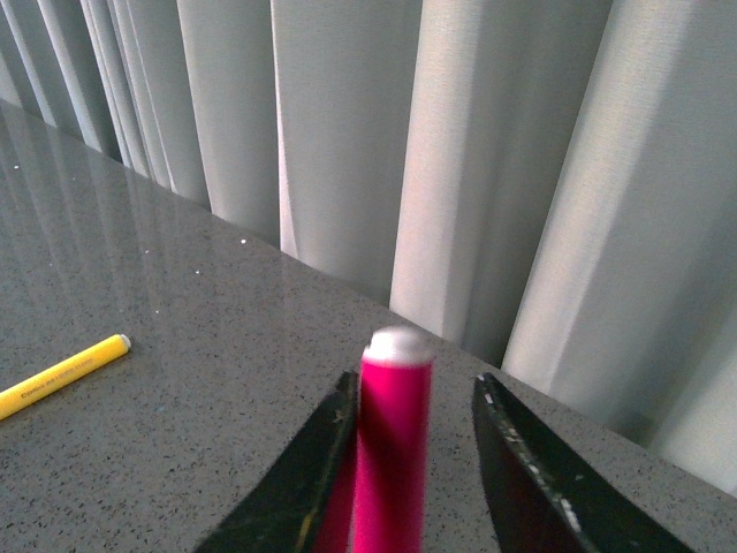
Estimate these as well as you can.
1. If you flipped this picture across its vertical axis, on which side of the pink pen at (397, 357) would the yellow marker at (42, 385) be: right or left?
Right.
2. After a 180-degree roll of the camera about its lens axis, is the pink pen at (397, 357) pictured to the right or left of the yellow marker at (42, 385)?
Left.
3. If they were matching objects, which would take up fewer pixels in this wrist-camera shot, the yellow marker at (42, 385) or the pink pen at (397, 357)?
The yellow marker.
